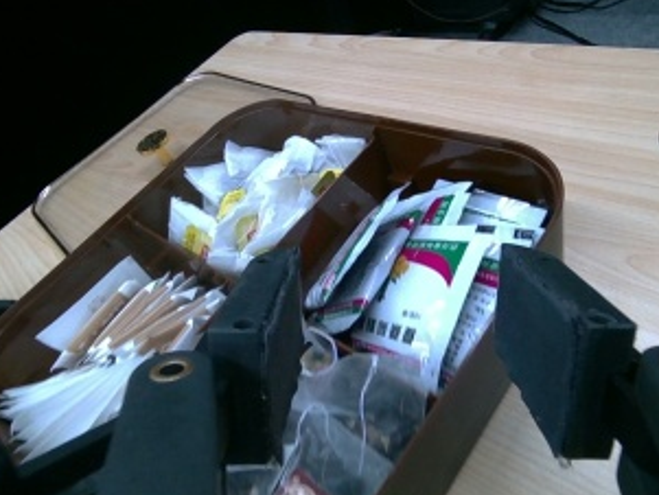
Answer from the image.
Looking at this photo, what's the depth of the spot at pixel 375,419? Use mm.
The camera is 173 millimetres from the spot at pixel 375,419.
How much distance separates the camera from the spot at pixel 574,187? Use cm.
It's 27.2 centimetres away.
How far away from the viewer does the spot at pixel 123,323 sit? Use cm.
28.7 centimetres, roughly.
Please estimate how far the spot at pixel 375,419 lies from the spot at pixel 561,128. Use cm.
Close to 23.8 centimetres.
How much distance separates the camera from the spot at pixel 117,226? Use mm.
Depth: 318 millimetres.
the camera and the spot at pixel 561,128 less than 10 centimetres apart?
No
